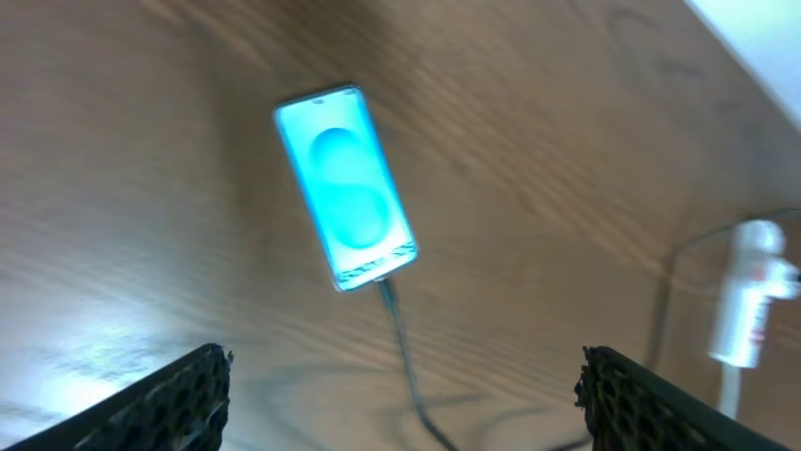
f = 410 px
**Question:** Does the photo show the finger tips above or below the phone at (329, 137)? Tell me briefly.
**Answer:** In the photo, the finger tips are below the phone at (329, 137).

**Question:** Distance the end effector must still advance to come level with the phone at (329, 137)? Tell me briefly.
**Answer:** 9.0 inches.

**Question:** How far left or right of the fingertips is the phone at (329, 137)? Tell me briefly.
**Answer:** Roughly 2.1 inches left for the phone at (329, 137).

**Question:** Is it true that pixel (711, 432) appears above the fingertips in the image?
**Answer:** No.

